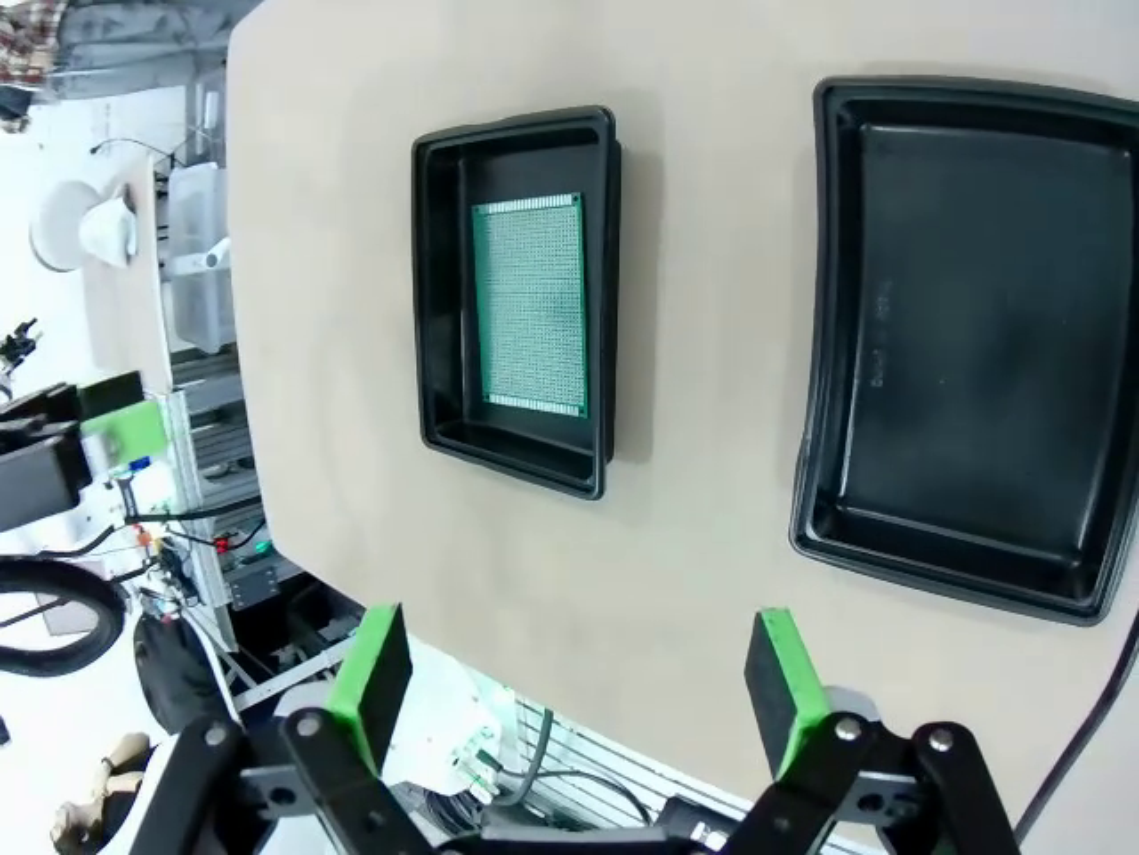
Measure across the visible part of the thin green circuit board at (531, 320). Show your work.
Actual span ≈ 11.9 cm
Endpoints: (526, 200), (535, 408)
Apparent span = √((535 − 526)² + (408 − 200)²) = 208 px
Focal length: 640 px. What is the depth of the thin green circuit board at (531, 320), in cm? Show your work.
Distance from the camera = focal length × actual span ÷ apparent span = 640 × 11.9 ÷ 208 = 36.6 cm
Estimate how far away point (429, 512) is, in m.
0.462
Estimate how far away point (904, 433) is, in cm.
24.0
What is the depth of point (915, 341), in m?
0.228
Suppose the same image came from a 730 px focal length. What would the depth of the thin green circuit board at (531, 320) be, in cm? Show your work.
Distance from the camera = focal length × actual span ÷ apparent span = 730 × 11.9 ÷ 208 = 41.8 cm
